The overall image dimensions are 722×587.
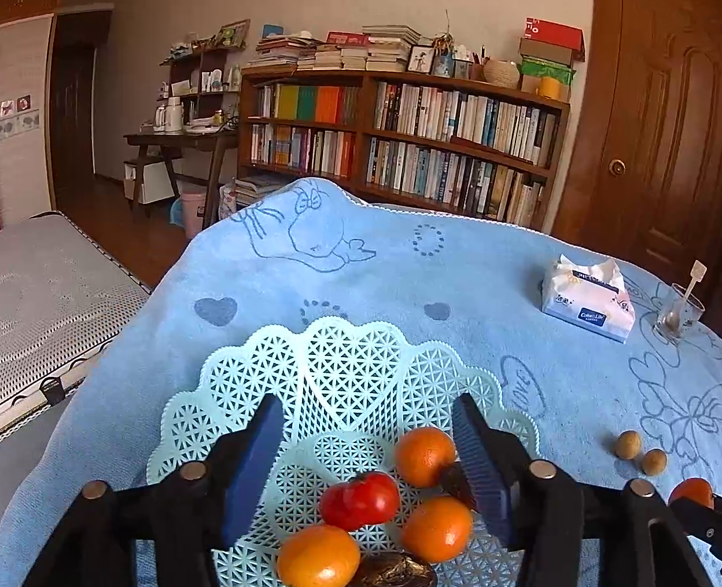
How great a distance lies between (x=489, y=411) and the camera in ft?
0.724

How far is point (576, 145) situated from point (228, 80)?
2.123 meters

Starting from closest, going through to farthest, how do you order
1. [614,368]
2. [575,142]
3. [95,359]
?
1. [614,368]
2. [95,359]
3. [575,142]

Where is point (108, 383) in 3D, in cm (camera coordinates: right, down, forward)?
(-17.0, 5.8, 18.9)

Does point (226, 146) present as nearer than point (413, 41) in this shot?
No

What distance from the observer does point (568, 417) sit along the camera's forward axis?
267 millimetres

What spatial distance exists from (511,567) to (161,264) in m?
2.257

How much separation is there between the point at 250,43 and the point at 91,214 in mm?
2167

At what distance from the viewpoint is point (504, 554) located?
0.465ft

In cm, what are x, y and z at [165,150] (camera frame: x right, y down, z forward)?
(-168.0, -124.6, 256.0)

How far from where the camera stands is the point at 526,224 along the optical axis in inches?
49.77

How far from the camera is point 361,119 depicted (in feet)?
4.759

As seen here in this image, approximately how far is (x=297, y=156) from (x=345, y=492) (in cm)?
183.0

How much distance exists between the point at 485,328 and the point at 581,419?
14.1 cm

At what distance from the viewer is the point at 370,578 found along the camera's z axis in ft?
0.427

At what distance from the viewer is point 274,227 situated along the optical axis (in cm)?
37.3

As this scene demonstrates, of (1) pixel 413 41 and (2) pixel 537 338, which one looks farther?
(1) pixel 413 41

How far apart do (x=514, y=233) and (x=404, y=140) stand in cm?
99.9

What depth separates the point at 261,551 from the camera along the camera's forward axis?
5.78 inches

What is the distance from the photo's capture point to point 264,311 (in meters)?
0.287

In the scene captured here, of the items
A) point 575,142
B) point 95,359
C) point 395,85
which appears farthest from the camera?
point 395,85

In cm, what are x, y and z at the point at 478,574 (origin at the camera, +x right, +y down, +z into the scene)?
(6.2, 14.7, 13.7)

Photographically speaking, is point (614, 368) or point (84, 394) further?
point (614, 368)
